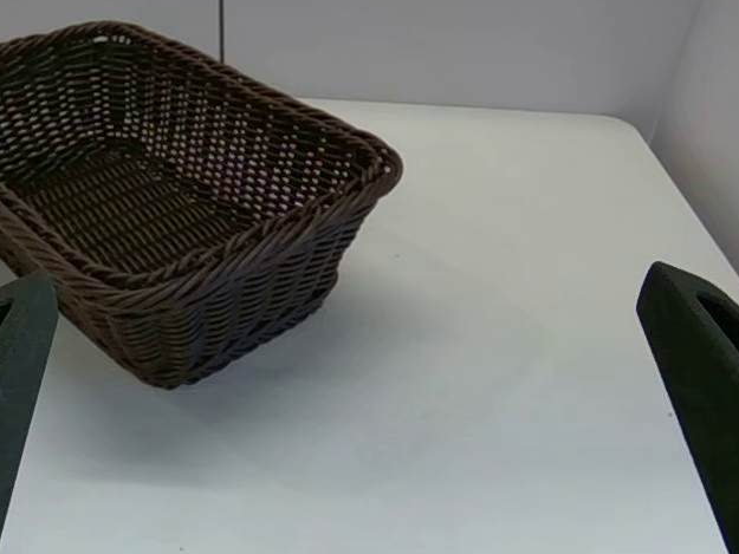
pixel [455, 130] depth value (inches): 29.3
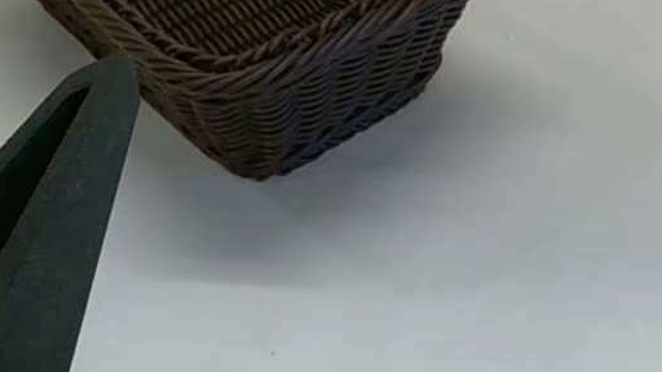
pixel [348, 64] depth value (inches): 15.5
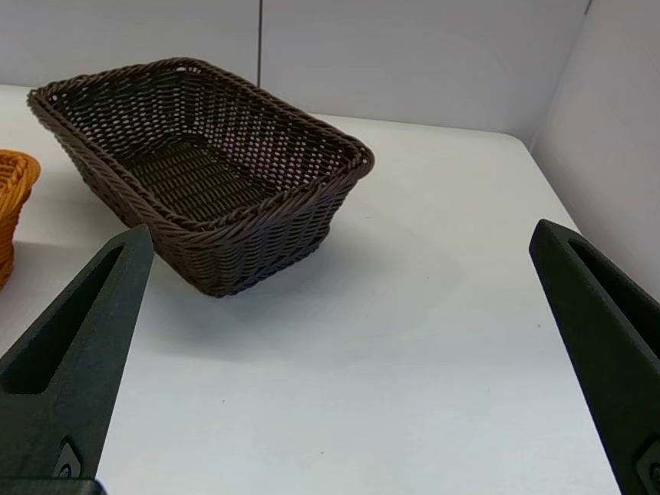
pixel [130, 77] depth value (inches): 20.9
